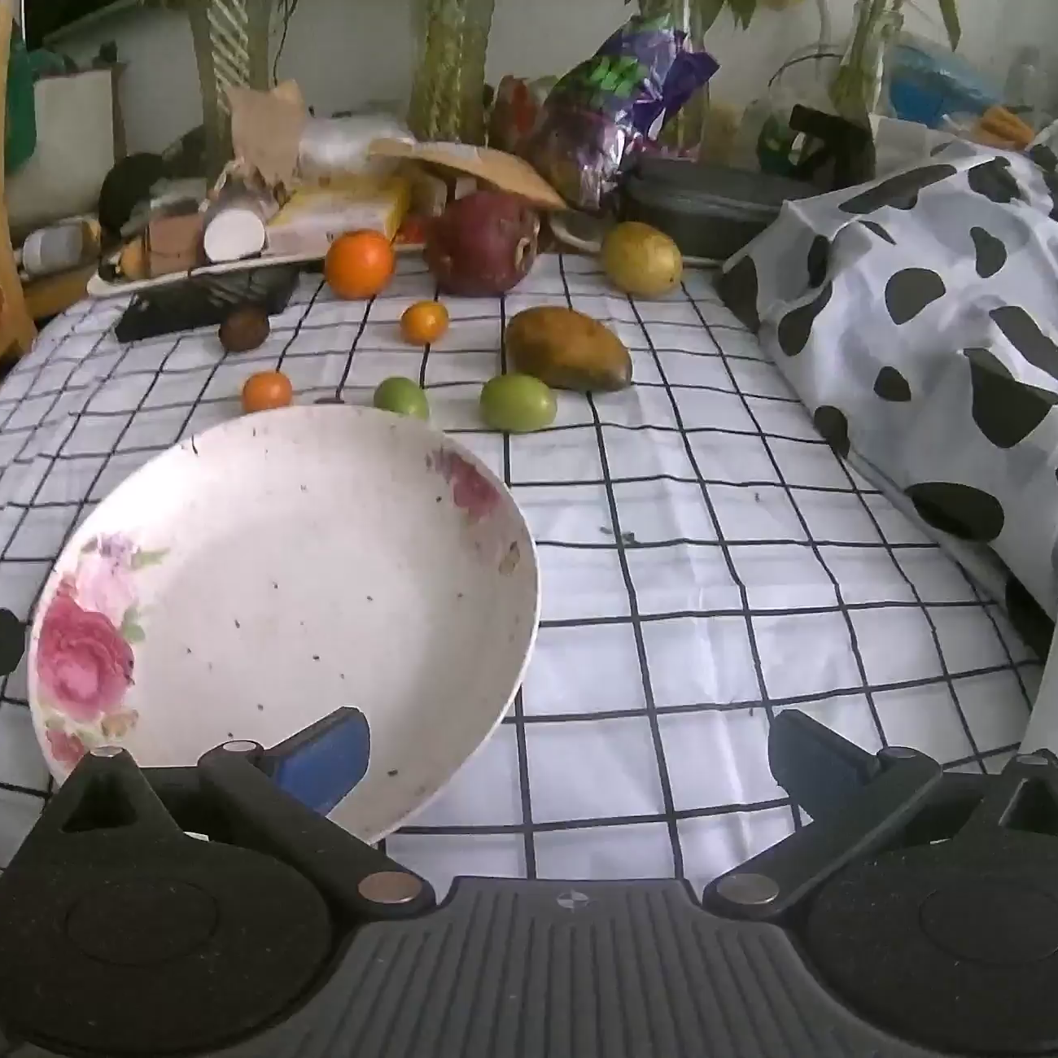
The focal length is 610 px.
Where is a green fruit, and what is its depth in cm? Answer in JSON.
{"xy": [513, 402], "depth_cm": 28.9}
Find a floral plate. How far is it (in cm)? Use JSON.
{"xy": [295, 563], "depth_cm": 23.2}
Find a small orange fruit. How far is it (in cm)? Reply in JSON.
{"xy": [264, 391], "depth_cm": 28.6}
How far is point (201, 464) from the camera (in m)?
0.238
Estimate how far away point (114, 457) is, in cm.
27.1
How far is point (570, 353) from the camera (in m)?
0.309
